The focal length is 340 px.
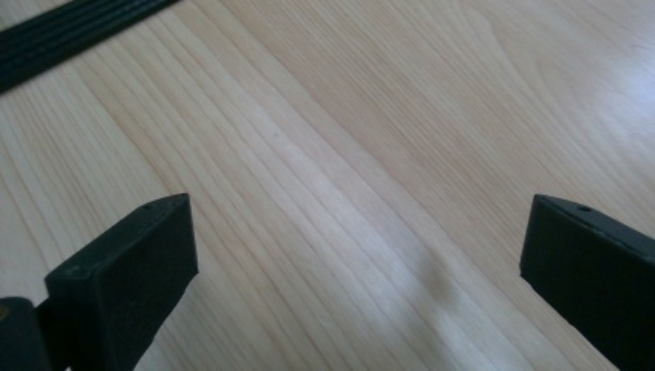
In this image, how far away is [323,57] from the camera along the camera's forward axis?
16.1 centimetres

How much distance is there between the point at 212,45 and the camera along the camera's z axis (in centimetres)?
16.1

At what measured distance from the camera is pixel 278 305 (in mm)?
119

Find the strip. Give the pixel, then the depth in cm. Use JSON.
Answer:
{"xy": [68, 34], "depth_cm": 15.4}

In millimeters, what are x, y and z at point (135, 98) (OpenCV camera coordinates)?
(-85, -38, 148)

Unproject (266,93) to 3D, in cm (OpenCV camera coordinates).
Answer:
(-2.7, -4.1, 15.2)

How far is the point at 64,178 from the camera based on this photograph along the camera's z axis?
5.22 inches

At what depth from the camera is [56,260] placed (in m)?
0.121

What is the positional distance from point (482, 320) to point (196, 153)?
128mm

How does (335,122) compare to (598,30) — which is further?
(598,30)

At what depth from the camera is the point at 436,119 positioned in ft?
0.496

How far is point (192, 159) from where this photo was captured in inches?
5.45

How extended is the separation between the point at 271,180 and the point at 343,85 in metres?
0.057

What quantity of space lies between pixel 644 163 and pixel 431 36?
112mm

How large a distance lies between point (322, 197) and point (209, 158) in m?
0.049

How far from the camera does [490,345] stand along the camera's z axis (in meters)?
0.118

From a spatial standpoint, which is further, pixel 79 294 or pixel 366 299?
pixel 366 299

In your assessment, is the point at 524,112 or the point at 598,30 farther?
the point at 598,30
